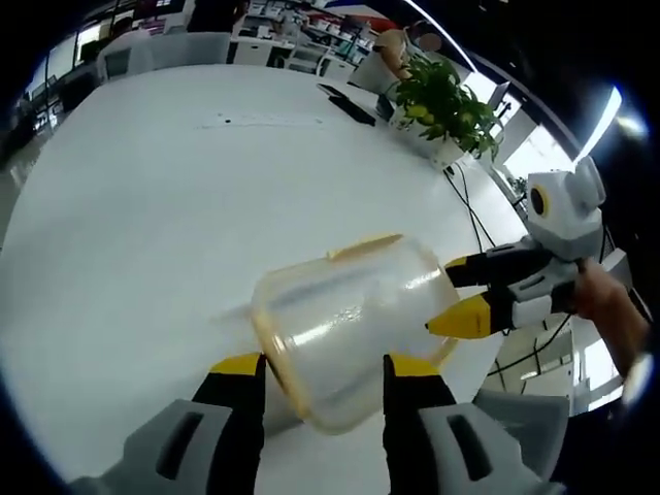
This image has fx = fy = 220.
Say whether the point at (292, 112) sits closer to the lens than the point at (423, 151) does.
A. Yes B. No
A
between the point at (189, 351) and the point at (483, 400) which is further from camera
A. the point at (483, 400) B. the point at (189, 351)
A
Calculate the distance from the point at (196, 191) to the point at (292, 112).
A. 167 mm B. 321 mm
B
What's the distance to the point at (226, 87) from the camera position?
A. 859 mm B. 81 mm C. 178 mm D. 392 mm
D
